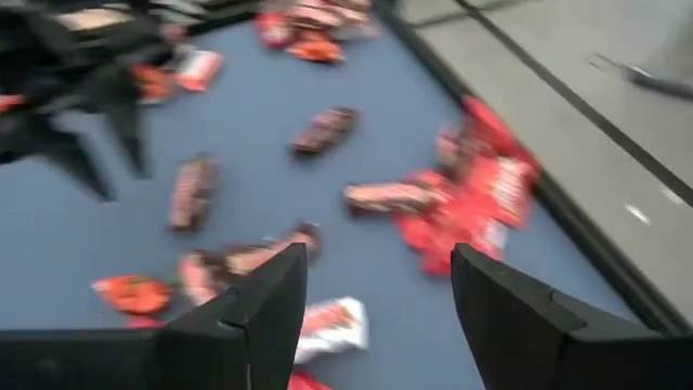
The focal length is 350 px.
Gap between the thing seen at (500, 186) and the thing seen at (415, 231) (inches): 2 inches
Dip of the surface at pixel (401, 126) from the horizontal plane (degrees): 0°
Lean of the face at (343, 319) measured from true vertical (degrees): 71°
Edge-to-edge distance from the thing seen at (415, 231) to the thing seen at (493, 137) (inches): 4 inches
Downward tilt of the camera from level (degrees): 56°
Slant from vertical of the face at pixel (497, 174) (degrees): 69°
